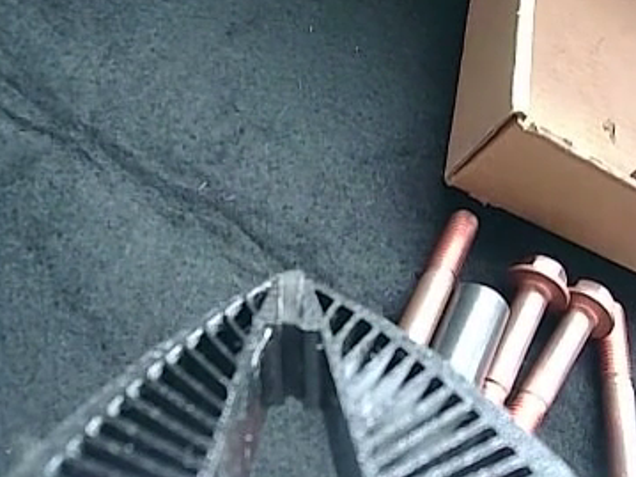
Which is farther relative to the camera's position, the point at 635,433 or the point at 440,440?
the point at 635,433

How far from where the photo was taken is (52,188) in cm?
26.2

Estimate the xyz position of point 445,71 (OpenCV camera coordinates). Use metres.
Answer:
(0.060, -0.078, 0.369)

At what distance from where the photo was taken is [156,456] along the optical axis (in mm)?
95

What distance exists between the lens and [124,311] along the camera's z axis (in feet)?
0.808

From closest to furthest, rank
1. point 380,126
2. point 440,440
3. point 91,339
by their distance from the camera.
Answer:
1. point 440,440
2. point 91,339
3. point 380,126

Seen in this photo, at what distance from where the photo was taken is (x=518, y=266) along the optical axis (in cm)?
30.7

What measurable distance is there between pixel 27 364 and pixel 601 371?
206 mm

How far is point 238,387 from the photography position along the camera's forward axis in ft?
0.351

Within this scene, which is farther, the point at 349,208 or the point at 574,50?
the point at 574,50

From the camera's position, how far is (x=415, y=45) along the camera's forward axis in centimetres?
37.1

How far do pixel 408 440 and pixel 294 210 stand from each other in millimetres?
194

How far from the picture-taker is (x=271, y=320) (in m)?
0.123

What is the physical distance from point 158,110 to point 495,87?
13.2cm

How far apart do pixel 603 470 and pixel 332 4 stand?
0.745ft

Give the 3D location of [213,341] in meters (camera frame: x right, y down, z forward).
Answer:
(-0.015, 0.014, 0.115)

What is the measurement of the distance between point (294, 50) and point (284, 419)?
161mm

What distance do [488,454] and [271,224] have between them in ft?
0.633

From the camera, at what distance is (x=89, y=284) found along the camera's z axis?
24.8 centimetres

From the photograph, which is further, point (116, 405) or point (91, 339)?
point (91, 339)

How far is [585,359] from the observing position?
30.9 centimetres

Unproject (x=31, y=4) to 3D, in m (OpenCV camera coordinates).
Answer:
(-0.104, -0.085, 0.298)

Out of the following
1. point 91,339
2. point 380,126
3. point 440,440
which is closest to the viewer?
point 440,440
